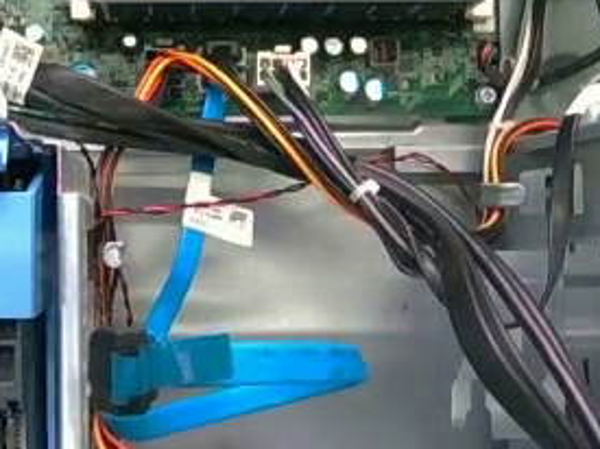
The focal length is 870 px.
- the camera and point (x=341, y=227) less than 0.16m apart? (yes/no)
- No
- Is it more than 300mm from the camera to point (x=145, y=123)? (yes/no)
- No
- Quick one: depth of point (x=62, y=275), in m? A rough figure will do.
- The depth is 0.18m.
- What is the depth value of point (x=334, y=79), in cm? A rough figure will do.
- It's roughly 32cm from the lens.
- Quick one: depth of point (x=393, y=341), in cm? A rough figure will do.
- I'd say 35cm.
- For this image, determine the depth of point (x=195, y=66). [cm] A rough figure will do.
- Somewhere near 28cm.
